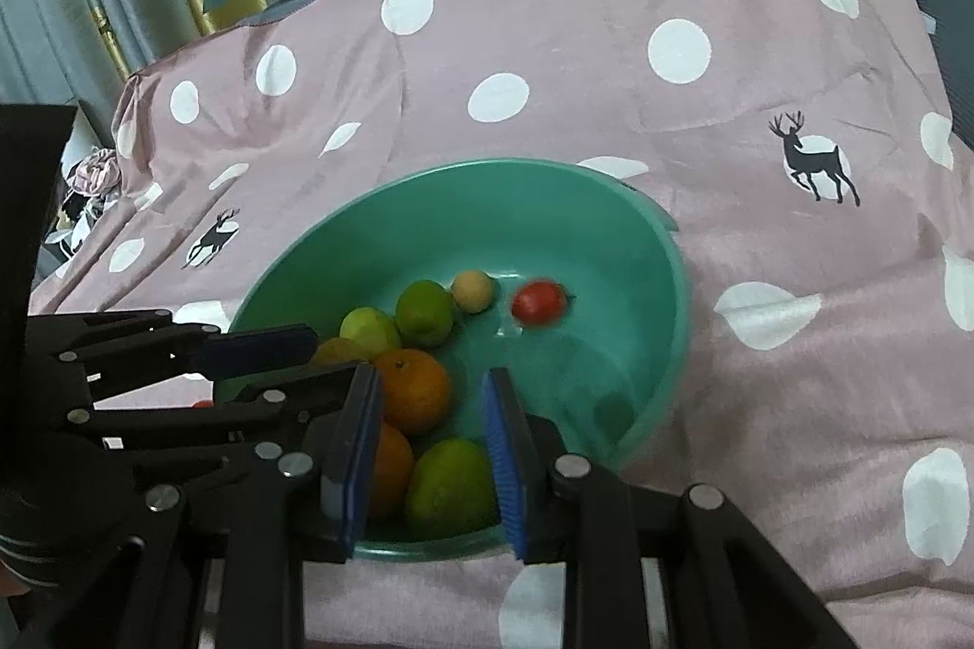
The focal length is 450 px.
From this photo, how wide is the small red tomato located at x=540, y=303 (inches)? About 1.2 in.
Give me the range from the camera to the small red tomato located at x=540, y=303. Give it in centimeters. Looks like 23.2 cm.
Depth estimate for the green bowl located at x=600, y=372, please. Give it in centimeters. Close to 20.9 cm.
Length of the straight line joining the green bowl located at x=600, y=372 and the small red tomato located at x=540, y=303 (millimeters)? Just about 49 mm.
